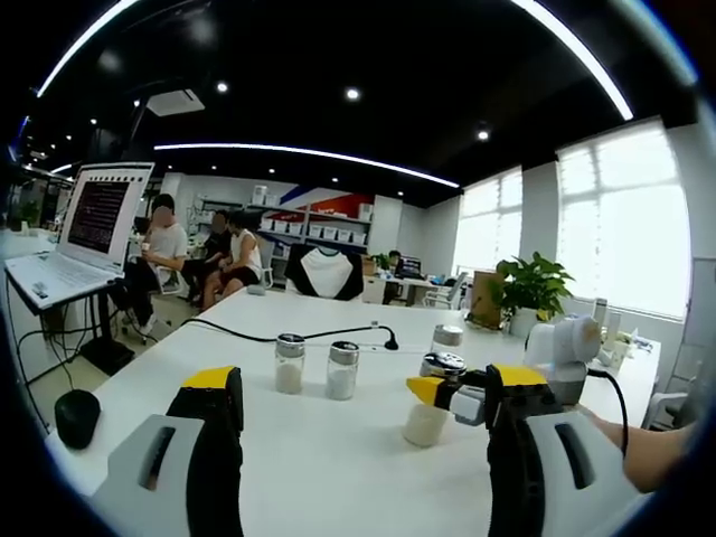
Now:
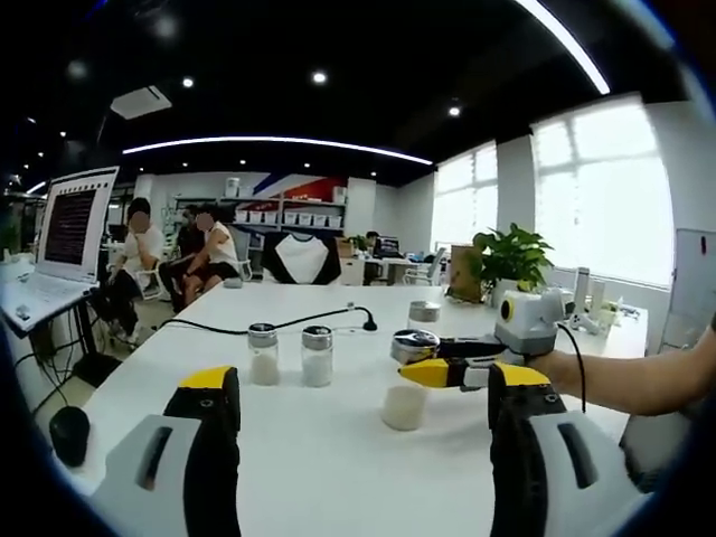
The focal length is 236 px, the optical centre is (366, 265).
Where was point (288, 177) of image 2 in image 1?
[315, 190]
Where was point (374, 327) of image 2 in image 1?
[395, 346]
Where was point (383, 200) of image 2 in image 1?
[408, 220]
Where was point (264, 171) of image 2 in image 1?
[292, 182]
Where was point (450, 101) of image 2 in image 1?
[478, 124]
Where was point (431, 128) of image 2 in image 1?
[458, 150]
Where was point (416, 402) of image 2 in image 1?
[435, 421]
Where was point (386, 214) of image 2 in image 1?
[411, 234]
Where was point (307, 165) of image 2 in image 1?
[334, 179]
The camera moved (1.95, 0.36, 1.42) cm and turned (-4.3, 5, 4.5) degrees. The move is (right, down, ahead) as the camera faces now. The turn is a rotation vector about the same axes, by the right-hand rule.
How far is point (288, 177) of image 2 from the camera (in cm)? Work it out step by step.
In image 1: (315, 190)
Lens distortion: too large to triangulate
Depth ≈ 491.9 cm
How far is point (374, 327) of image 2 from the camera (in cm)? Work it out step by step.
In image 1: (395, 346)
Lens distortion: small
With the camera's turn undone = (395, 346) rotated by (4.3, -5, -4.5) degrees = (379, 324)
Parallax in x = 379 - 374 = 5 px, too small to triangulate
Depth ≈ 58.2 cm
